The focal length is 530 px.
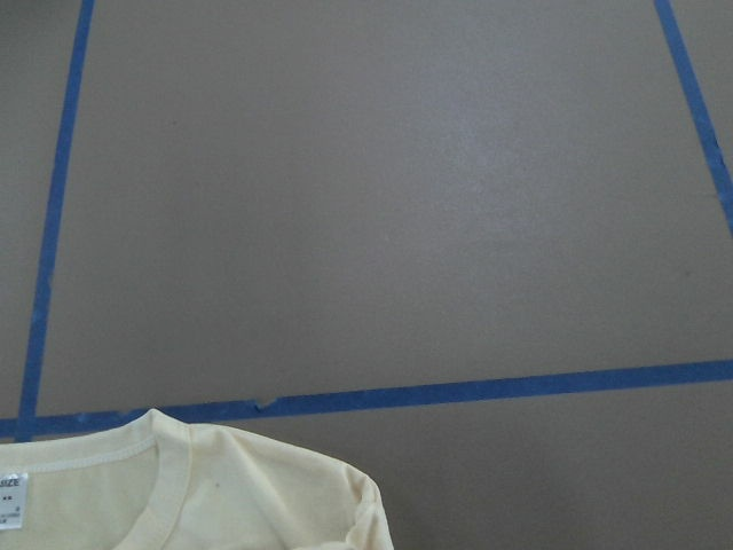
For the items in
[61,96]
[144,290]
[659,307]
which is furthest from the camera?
[61,96]

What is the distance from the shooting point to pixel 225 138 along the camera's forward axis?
339 millimetres

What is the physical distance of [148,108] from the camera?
0.352 meters

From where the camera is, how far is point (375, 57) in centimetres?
35.1

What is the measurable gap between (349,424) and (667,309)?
0.579ft

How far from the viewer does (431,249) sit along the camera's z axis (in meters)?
0.301

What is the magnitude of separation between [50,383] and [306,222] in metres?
0.166

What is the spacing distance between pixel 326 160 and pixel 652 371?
0.215 m

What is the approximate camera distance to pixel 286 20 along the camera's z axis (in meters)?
0.369

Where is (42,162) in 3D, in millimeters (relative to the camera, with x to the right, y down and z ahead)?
(-211, -72, 343)

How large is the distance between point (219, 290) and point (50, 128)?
0.566 ft

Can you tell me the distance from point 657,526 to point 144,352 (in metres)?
0.272

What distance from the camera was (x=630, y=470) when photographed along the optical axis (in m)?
0.253

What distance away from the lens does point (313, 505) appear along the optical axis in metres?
0.258

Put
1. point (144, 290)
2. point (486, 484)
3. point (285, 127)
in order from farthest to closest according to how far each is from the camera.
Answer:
point (285, 127)
point (144, 290)
point (486, 484)

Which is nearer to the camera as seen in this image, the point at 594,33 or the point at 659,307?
the point at 659,307

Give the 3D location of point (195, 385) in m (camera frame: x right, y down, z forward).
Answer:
(-0.093, 0.060, 0.284)

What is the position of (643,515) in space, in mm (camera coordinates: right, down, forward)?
(128, 113, 246)

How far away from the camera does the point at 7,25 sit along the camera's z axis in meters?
0.390

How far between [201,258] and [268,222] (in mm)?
44

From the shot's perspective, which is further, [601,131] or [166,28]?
[166,28]

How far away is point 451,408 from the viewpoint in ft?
0.886

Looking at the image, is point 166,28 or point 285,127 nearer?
point 285,127
